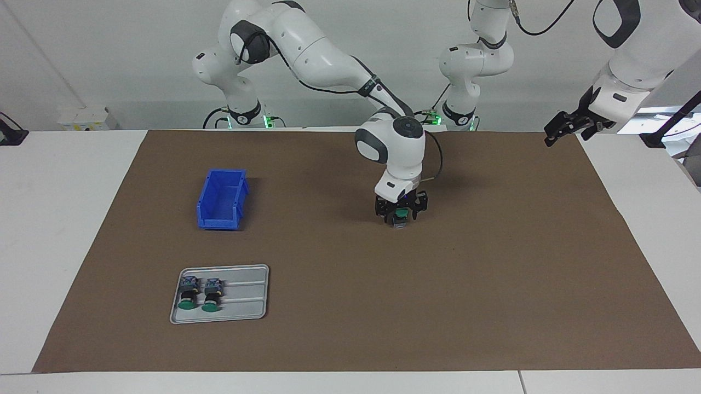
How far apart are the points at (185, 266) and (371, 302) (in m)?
0.515
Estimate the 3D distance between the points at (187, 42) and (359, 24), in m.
0.815
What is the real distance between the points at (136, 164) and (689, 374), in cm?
164.6
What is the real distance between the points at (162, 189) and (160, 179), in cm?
4.5
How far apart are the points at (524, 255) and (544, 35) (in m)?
1.239
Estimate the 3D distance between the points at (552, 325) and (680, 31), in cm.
67.2
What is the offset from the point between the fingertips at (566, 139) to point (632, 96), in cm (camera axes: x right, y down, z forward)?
-2.0, -3.9, -20.8
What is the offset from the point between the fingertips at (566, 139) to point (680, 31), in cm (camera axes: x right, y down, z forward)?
-3.1, -10.3, -30.4
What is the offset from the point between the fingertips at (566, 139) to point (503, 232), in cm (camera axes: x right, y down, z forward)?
-5.0, 23.8, 21.4
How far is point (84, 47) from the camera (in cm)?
158.3
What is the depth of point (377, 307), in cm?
87.0
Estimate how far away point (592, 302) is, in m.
0.887
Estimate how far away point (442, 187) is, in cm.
110.2
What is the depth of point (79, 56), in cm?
161.8
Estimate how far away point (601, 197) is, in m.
1.090
